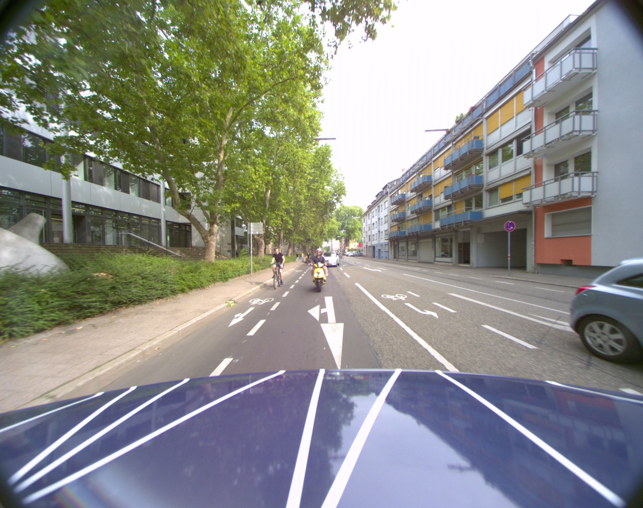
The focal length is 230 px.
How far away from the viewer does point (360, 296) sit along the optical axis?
25.9 feet

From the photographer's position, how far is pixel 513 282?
11145mm

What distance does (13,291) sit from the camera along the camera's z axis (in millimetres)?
3695

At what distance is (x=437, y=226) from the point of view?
2483cm

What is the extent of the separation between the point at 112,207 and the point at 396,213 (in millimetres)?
36249

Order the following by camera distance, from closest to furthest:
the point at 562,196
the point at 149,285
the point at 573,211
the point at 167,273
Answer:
the point at 149,285, the point at 167,273, the point at 573,211, the point at 562,196

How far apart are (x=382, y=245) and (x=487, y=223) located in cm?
3044

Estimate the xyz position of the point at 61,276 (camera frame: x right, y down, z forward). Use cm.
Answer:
(-556, 43, 481)

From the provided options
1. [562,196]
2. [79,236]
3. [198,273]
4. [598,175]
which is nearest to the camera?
[198,273]

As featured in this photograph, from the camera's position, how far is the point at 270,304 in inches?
299

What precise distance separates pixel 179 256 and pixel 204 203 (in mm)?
11872

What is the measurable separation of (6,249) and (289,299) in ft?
21.0

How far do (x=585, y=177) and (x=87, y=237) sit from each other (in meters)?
30.7

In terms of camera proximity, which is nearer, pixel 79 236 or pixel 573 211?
pixel 573 211

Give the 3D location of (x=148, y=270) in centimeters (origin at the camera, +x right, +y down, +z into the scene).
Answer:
(-552, 46, 717)

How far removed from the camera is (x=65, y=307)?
4305 millimetres

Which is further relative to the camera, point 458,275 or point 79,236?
point 79,236

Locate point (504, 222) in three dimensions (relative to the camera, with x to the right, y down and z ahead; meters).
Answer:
(12.58, -2.37, 15.66)

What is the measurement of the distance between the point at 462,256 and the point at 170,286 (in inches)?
900

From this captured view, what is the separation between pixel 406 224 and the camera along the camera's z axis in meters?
33.2

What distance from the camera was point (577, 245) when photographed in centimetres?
1098

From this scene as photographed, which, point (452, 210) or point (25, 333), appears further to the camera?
point (452, 210)

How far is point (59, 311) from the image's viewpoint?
4129 millimetres
